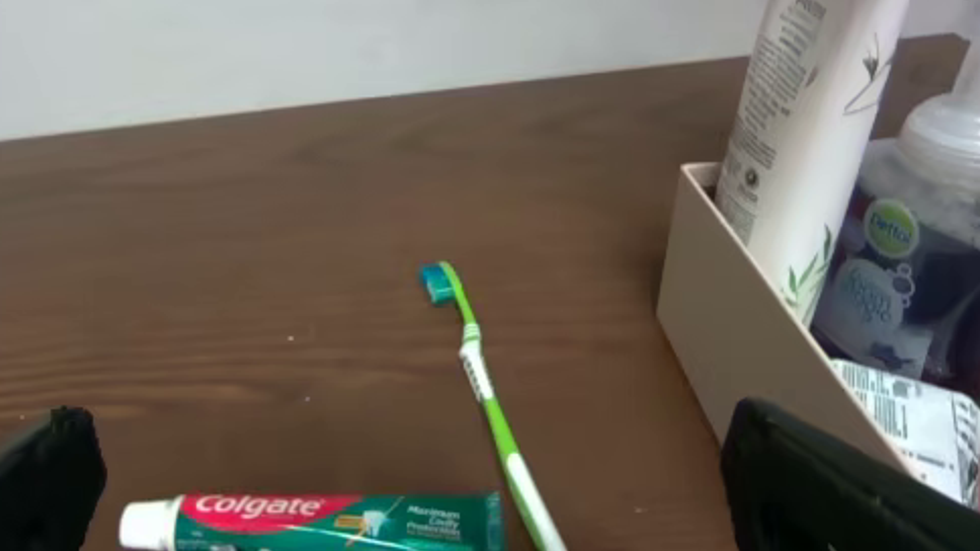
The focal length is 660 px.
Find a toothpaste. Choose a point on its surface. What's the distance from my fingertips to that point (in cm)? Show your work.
Where the fingertips would meet: at (389, 437), depth ≈ 9.5 cm
Toothpaste: at (371, 529), depth ≈ 24.3 cm
Ahead = object depth - fingertip depth = 24.3 - 9.5 = 14.8 cm
Right of the fingertips ≈ -0.8 cm
Down from the fingertips ≈ 8.7 cm
Straight-line distance = √(ahead² + right² + down²) = √(14.8² + (-0.8)² + 8.7²) = 17.2 cm
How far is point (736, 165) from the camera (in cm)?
26.2
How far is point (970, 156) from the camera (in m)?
0.232
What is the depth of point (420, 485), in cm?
27.8
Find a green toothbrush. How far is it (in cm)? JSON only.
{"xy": [442, 282], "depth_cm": 37.5}
